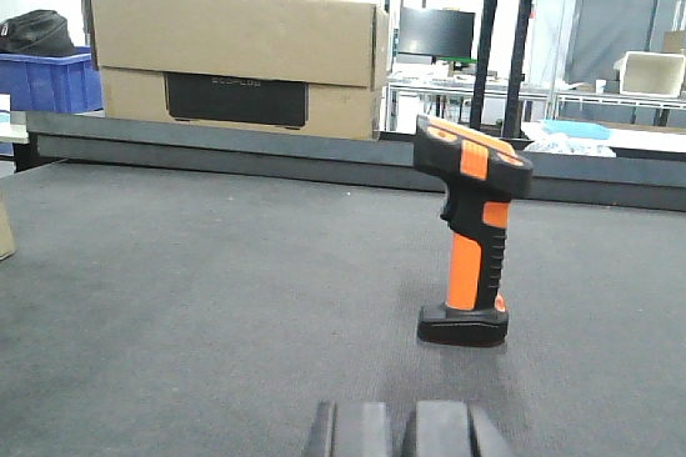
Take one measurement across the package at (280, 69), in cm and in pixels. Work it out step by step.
Real size ≈ 49.3 cm
Opposite edges: (101, 69), (385, 69)
Size in pixels = 385 - 101 = 284 px
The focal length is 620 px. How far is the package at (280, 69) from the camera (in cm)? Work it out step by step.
Depth = focal length × real size / size in pixels = 620 × 49.3 / 284 = 107.6 cm
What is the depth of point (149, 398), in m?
0.419
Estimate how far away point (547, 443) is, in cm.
40.2
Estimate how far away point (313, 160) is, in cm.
108.5
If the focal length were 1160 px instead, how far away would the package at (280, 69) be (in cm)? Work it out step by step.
Depth = focal length × real size / size in pixels = 1160 × 49.3 / 284 = 201.4 cm
